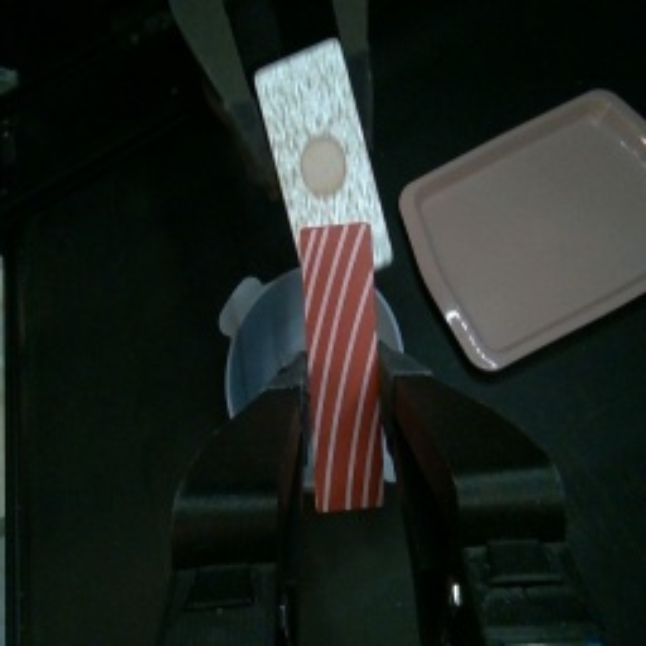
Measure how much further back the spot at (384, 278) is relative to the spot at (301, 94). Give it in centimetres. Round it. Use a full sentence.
Along the depth axis, the spot at (384, 278) lies beyond the spot at (301, 94) by 20 cm.

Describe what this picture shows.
A dark gripper holds a red piece with white stripes above a round bowl, with a pale speckled rectangular piece just beyond it and a pinkish-beige tray to the right, all on a dark surface.

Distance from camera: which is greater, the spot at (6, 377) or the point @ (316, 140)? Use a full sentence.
Out of the spot at (6, 377) and the point @ (316, 140), the one further from the camera is the spot at (6, 377).

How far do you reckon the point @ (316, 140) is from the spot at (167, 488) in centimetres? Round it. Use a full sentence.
The real-world distance between the point @ (316, 140) and the spot at (167, 488) is approximately 25 cm.

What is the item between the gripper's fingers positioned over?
A round bowl

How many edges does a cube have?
A cube has twelve edges.

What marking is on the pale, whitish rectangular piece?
It has a grainy, speckled pattern with a plain beige round spot in the middle.

